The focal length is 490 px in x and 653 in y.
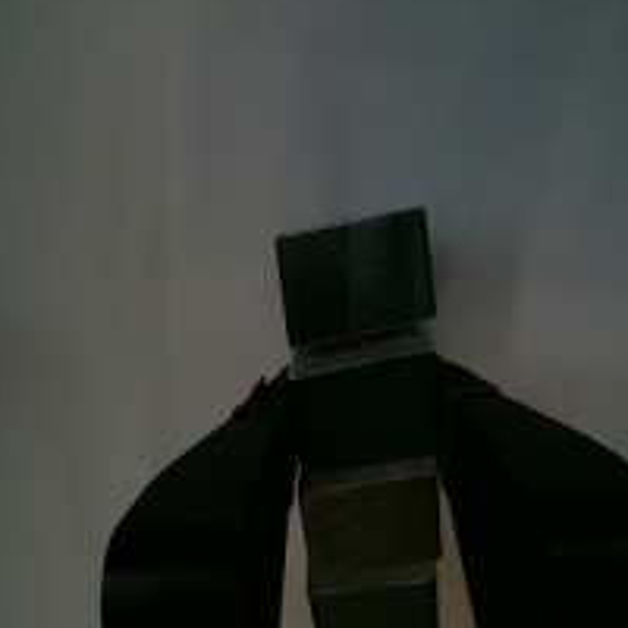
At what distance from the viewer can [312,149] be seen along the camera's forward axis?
7.15 inches

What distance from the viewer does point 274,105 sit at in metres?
0.183

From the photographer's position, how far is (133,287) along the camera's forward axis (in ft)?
0.678

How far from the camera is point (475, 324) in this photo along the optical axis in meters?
0.175

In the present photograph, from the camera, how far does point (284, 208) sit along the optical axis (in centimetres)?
18.7

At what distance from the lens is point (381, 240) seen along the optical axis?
114mm

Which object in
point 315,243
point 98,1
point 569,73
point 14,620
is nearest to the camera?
point 315,243

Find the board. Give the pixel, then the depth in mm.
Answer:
(124, 117), 199 mm

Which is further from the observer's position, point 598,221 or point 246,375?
point 246,375

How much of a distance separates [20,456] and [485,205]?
22.0 centimetres

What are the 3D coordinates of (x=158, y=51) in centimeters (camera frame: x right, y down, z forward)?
(-5.9, -7.5, 19.2)

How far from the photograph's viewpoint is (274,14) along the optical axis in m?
0.179

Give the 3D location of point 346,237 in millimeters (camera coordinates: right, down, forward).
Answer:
(8, -13, 115)

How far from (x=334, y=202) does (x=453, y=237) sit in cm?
4.4

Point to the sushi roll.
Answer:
(359, 274)

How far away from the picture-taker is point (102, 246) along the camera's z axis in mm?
208

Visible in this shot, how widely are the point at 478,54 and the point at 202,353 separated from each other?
133mm

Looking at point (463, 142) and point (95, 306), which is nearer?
point (463, 142)

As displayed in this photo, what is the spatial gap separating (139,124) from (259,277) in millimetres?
66
